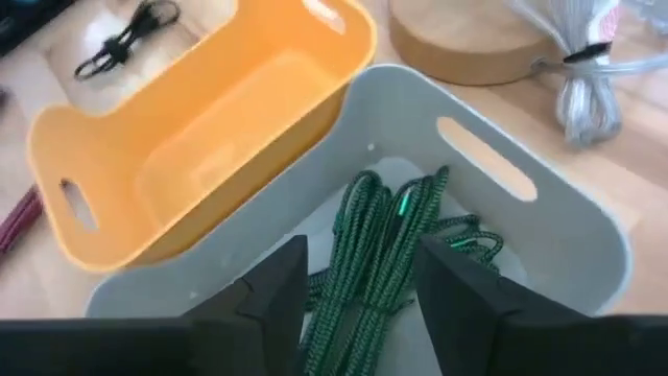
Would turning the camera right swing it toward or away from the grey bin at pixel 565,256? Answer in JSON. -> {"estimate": "toward"}
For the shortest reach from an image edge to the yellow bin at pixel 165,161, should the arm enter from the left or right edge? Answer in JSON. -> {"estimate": "left"}
